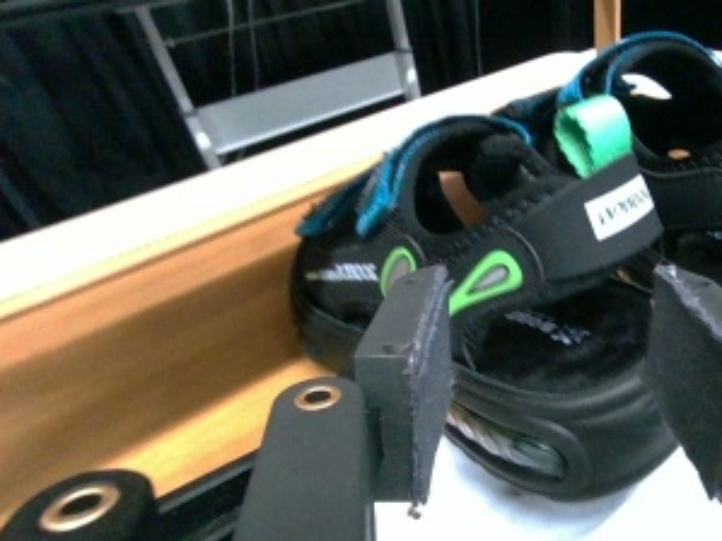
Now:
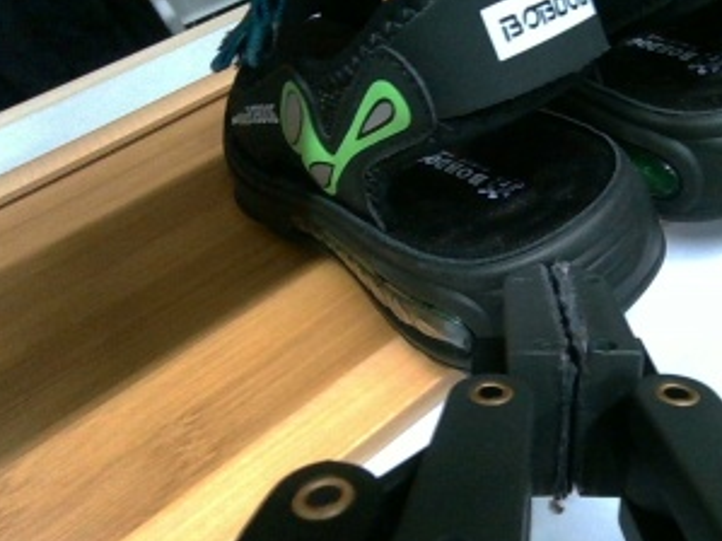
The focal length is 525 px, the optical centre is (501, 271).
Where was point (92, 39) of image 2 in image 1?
[131, 164]
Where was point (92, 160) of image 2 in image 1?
[159, 258]
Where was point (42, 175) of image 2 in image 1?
[117, 267]
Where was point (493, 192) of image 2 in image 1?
moved
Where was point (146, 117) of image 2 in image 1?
[205, 227]
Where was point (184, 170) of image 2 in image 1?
[234, 269]
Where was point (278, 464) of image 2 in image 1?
hidden
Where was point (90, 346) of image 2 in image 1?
[149, 396]
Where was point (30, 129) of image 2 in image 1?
[103, 233]
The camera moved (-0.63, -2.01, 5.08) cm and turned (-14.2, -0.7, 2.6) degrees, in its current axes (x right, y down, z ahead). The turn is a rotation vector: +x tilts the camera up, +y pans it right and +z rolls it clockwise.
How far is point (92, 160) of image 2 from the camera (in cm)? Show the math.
In image 1: (159, 258)
Lens distortion: small
With the camera's turn undone = (159, 258) rotated by (14.2, 0.7, -2.6) degrees = (153, 141)
Disparity in x = 153 − 92 = 61 px
Pixels from centre = 153 − 501 = -348 px
Depth = (focal length × move right − pixels from centre × move ahead) / disparity = (525 × (-0.63) − (-348) × 5.08) / 61 = (-330.75 − (-1767.84)) / 61 = 1437.09 / 61 = 23.6 cm
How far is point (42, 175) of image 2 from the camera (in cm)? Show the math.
In image 1: (117, 267)
Lens distortion: small
With the camera's turn undone = (117, 267) rotated by (14.2, 0.7, -2.6) degrees = (113, 153)
Disparity in x = 113 − 42 = 71 px
Pixels from centre = 113 − 501 = -388 px
Depth = (focal length × move right − pixels from centre × move ahead) / disparity = (525 × (-0.63) − (-388) × 5.08) / 71 = (-330.75 − (-1971.04)) / 71 = 1640.29 / 71 = 23.1 cm
